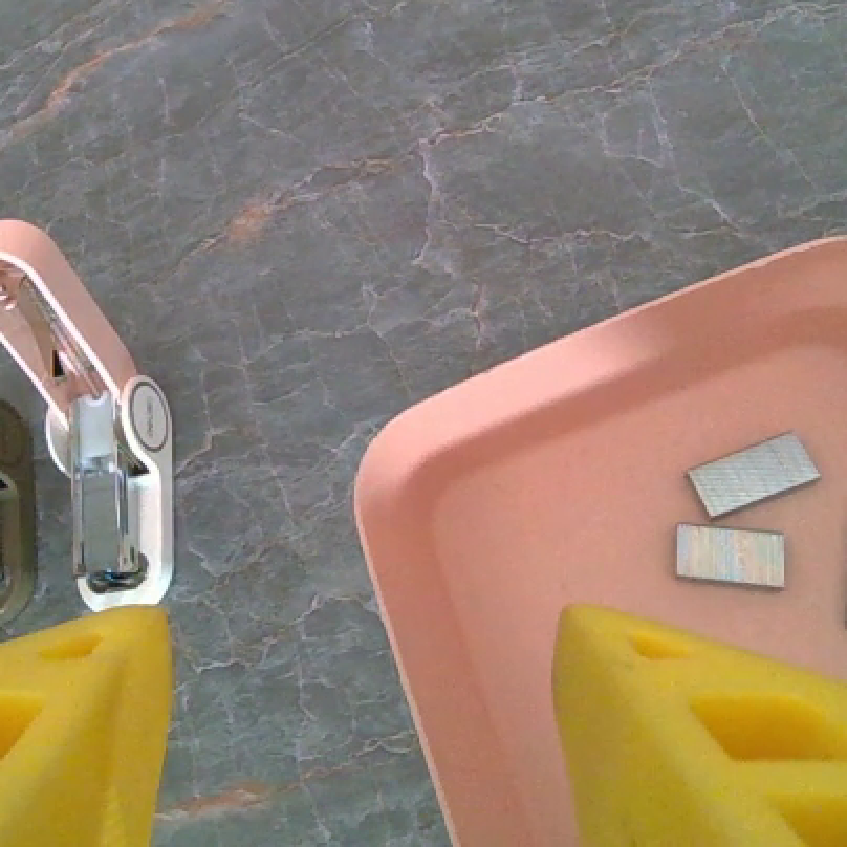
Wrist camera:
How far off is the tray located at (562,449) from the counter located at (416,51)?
roughly 146 millimetres
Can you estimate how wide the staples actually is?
Around 13 millimetres, I'd say.
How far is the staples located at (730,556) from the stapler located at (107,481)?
Straight line: 161 millimetres.
